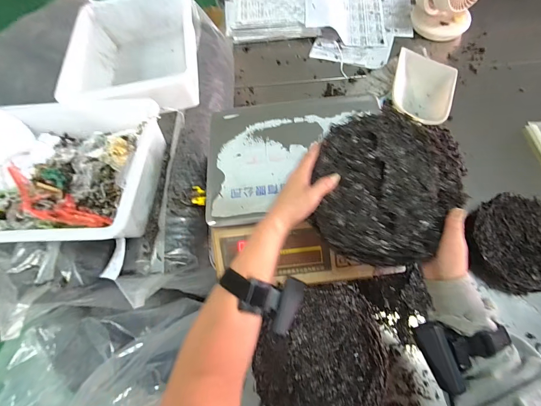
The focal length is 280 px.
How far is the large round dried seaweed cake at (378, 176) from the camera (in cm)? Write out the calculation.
Opposite edges: (388, 106), (387, 266)
True size ≈ 21.5 cm
Apparent size = √((388 - 387)² + (266 - 106)²) = 160 px
Distance from the camera = focal length × true size / apparent size = 280 × 21.5 / 160 = 37.6 cm
